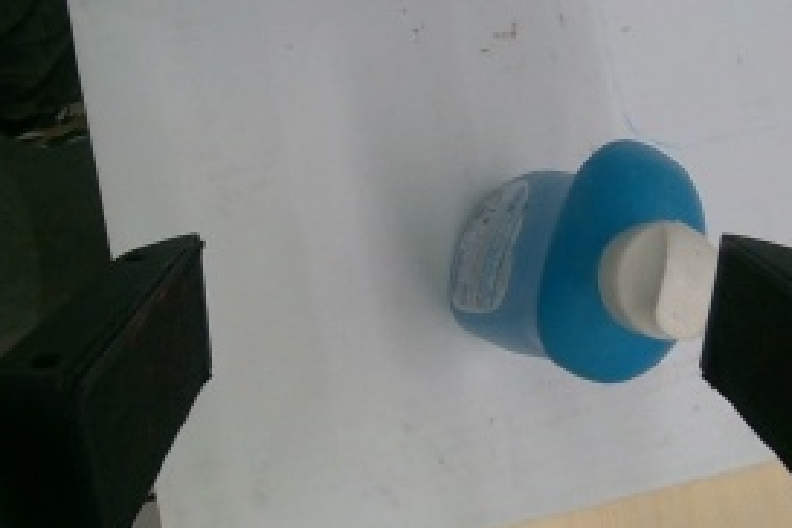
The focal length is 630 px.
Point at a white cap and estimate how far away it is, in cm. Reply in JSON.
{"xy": [660, 259], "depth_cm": 16.8}
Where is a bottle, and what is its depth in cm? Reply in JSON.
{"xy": [584, 256], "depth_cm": 19.3}
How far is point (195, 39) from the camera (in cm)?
35.2
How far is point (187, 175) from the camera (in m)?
0.348
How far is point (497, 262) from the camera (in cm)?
26.5
